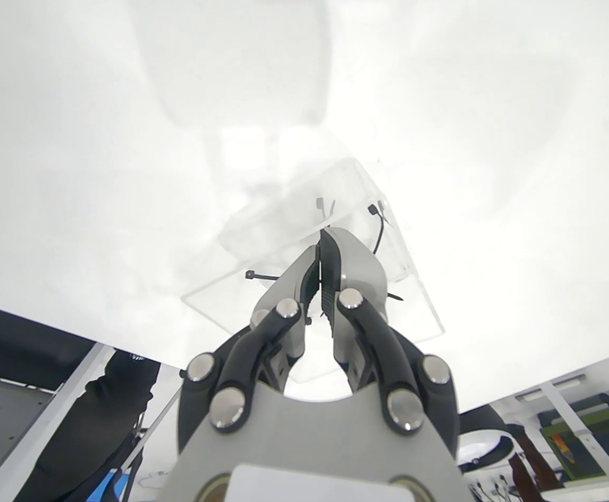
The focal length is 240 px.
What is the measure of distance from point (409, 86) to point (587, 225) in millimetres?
142

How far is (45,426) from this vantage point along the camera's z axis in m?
0.423

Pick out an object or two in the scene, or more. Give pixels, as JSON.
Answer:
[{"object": "black zip tie", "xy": [253, 275]}, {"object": "clear plastic plate", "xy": [416, 303]}]

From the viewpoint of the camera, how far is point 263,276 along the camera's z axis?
152mm

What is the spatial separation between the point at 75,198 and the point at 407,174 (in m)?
0.169

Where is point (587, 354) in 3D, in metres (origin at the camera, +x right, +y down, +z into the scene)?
(0.274, 0.099, 0.213)

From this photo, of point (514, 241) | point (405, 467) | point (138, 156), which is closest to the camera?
point (405, 467)

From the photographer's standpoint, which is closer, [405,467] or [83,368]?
[405,467]

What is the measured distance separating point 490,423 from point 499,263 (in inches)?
81.55

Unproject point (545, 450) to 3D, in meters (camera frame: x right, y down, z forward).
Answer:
(2.118, 1.745, 1.984)

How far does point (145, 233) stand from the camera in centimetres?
13.8

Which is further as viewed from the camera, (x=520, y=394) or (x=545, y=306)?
(x=520, y=394)

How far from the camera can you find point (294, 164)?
113mm

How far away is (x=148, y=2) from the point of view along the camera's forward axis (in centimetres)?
8.1

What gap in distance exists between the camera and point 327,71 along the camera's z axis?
0.297 ft

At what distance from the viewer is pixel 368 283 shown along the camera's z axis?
0.098 metres

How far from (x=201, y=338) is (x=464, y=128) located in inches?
8.76

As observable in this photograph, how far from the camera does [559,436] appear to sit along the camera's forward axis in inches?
71.39
